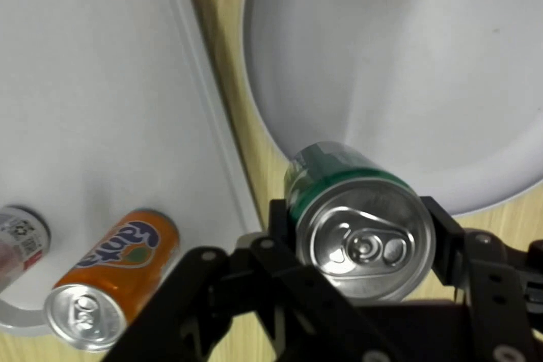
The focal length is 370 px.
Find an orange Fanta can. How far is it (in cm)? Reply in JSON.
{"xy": [117, 249], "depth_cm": 26.2}
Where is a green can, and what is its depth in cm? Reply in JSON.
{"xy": [361, 249], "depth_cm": 14.1}
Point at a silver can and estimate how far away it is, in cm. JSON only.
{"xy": [2, 249], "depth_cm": 28.8}
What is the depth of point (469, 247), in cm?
11.3
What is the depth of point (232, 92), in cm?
28.6
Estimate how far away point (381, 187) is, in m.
0.139
